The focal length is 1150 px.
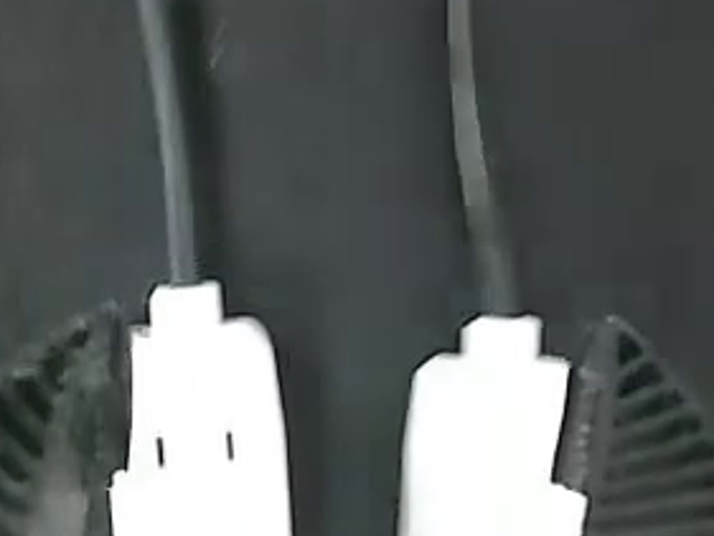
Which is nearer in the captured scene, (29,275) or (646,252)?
(29,275)

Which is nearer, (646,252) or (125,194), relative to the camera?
(125,194)

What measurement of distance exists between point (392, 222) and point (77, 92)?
0.210 ft

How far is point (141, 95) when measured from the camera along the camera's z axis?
0.208 metres

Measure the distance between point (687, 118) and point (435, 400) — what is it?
7.7cm

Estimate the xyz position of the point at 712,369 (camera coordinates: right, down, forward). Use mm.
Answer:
(69, 20, 238)

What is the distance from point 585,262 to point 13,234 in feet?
0.359

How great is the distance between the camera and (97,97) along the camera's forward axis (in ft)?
0.677

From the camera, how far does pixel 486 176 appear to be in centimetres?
22.4

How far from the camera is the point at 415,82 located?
0.220m

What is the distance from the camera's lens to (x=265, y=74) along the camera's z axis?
0.700ft

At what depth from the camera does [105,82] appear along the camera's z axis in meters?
0.206

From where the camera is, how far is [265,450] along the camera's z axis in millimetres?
182

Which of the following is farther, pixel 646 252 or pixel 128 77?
pixel 646 252

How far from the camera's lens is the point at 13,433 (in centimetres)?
10.7

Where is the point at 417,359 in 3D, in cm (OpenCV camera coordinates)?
(1.1, 1.7, 22.4)

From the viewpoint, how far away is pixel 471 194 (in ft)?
0.734

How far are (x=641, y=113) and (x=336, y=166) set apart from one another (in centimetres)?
6.1

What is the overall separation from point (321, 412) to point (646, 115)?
0.086 meters

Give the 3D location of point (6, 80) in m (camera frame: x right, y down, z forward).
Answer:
(-0.063, -0.034, 0.203)

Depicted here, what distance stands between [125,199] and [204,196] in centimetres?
1.5
